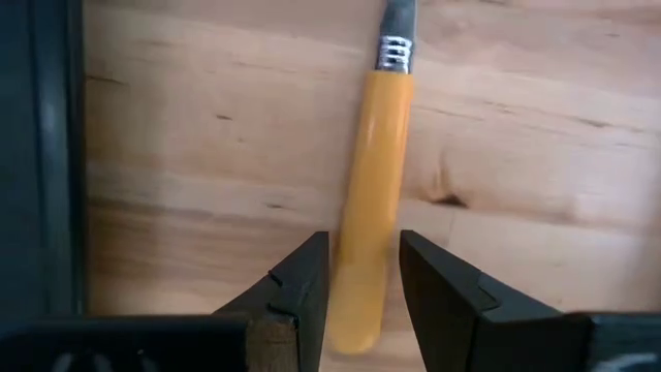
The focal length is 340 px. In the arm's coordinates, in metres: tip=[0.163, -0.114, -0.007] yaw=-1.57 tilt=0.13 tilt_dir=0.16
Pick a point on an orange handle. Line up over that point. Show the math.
Orange handle: pixel (374, 177)
Going straight down, the gripper lands at: (368, 239)
Error right in the image ≈ 0.001 m
Error up in the image ≈ 0.022 m
Image right, in the arm's axes = (cos(yaw), sin(yaw)) = (cos(-1.57), sin(-1.57)) = (0.001, -1.000)
Image up, in the arm's axes = (-sin(yaw), cos(yaw)) = (1.000, 0.001)
Move = error right * image right + error up * image up = 0.001 * (0.001, -1.000) + 0.022 * (1.000, 0.001) = (0.022, -0.001) m
Goal = tip + move = (0.163, -0.114) + (0.022, -0.001) = (0.185, -0.115) m
Distance to move = sqrt(0.022^2 + (-0.001)^2) = 0.022 m
Already lined up (within 0.02 m)? 0.022 >= 0.02, so no
